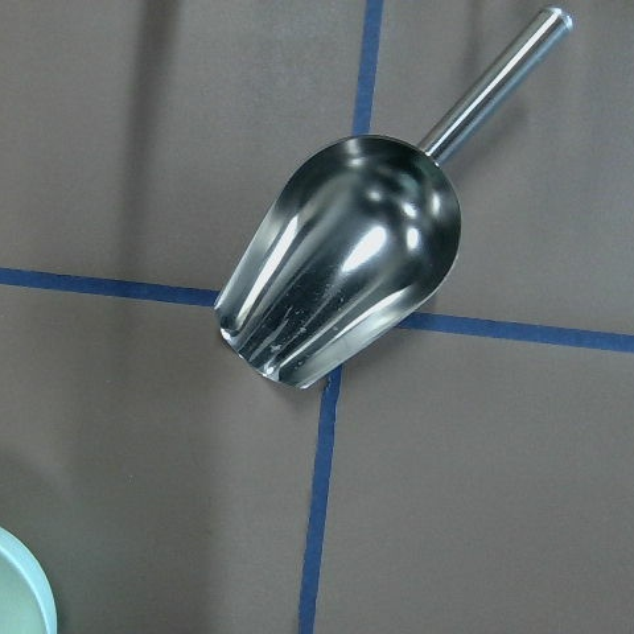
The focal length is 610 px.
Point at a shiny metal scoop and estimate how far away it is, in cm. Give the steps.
Position in the image: (355, 243)
Endpoints: (337, 142), (460, 224)
Apparent size = √((460 - 337)² + (224 - 142)²) = 148 px
True size ≈ 7.6 cm
Depth = focal length × true size / apparent size = 610 × 7.6 / 148 = 31.3 cm
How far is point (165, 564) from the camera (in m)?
0.366
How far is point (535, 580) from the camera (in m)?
0.351
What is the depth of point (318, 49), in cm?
36.4
